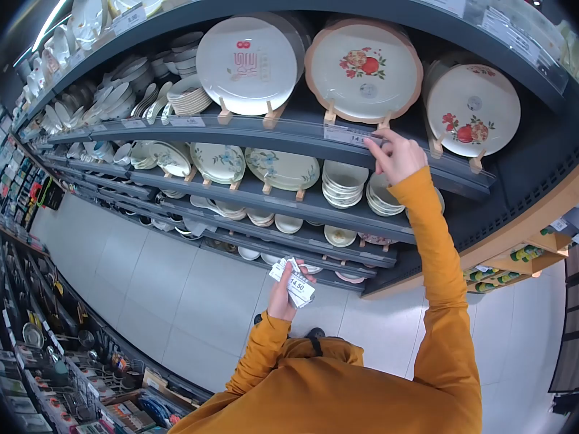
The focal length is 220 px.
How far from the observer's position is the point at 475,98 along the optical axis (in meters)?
0.254

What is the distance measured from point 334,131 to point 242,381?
51.7cm

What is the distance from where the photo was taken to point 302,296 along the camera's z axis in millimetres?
417

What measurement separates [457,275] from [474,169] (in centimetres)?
22.4

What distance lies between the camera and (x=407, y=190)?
11.44 inches

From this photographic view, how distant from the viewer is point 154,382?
1046 millimetres

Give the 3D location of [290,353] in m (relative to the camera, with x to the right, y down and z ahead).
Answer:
(0.002, 0.362, 0.511)

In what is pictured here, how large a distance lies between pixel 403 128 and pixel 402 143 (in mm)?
191

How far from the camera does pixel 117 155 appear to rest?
0.769 meters

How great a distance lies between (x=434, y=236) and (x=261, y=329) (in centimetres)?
35.4

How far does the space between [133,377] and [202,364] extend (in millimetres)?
612

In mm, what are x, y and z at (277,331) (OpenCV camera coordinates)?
(-25, 223, 391)

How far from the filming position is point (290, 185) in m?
0.660

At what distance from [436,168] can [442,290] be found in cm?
22.5

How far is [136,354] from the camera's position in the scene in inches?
48.47

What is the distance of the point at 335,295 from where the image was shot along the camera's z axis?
1.450 meters

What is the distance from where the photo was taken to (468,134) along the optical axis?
31.8 cm

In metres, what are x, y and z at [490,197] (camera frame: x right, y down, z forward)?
(0.413, -0.044, 0.314)
